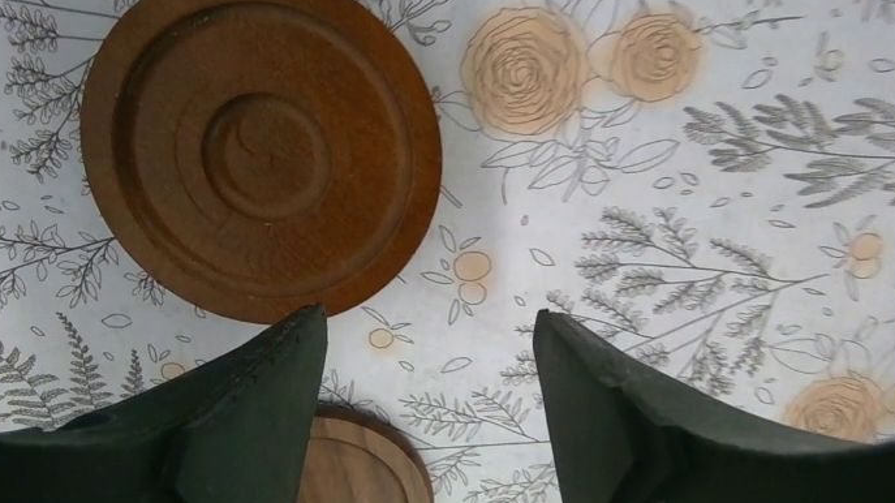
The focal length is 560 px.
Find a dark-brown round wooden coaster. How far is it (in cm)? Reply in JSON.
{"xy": [263, 153], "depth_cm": 17.4}
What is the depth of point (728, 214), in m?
0.190
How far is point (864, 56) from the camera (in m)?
0.174
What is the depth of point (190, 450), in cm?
6.9
